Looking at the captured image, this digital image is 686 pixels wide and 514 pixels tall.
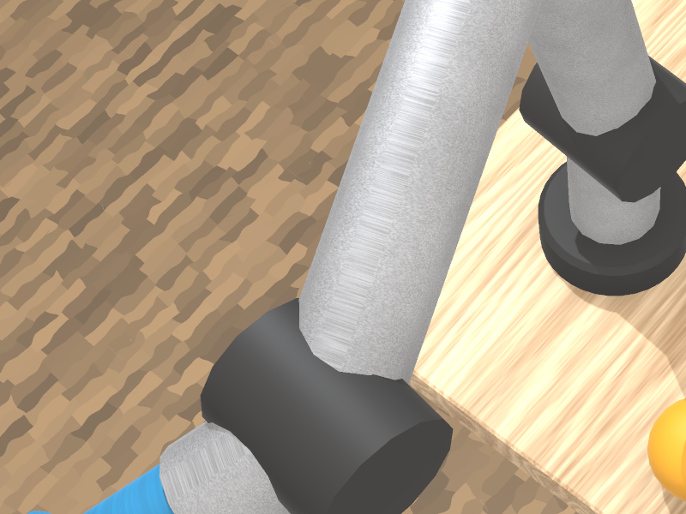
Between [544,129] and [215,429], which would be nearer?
[215,429]

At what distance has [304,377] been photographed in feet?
2.094

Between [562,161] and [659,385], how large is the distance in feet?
0.589

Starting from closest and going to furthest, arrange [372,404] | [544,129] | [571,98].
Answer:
[372,404] < [571,98] < [544,129]

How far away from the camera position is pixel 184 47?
223.0cm

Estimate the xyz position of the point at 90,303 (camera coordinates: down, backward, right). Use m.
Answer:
(0.062, -2.040, -0.333)

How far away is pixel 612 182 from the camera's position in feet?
2.884

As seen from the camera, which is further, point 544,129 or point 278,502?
point 544,129

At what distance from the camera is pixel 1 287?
2.074 m

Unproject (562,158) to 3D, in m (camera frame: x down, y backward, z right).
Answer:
(-0.068, -1.065, 0.151)

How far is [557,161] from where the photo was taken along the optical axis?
1064mm

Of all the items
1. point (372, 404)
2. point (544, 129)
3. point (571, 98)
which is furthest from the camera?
point (544, 129)

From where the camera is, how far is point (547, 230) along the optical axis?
3.277 ft

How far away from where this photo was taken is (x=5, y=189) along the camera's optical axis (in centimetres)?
215.3

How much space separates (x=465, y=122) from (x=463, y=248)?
39.5cm

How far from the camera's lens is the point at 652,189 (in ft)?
2.996

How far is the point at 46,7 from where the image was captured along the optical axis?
2.309m

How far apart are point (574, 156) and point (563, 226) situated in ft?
0.354

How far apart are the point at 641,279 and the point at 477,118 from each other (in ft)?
1.201

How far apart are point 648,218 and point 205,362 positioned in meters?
1.073

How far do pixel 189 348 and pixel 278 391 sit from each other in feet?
4.452

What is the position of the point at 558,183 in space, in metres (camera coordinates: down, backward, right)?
(-0.048, -1.014, 0.141)
